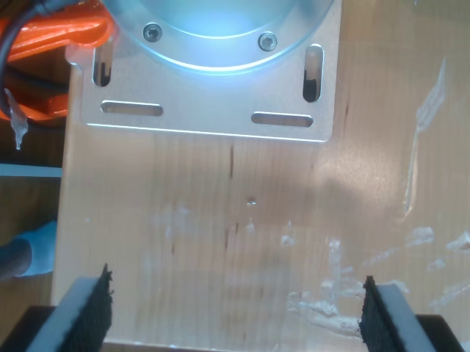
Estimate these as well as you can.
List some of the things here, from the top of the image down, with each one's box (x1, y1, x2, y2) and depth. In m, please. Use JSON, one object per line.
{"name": "silver metal mounting plate", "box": [67, 0, 342, 142], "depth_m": 0.227}
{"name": "orange clamp", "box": [9, 0, 114, 121], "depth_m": 0.215}

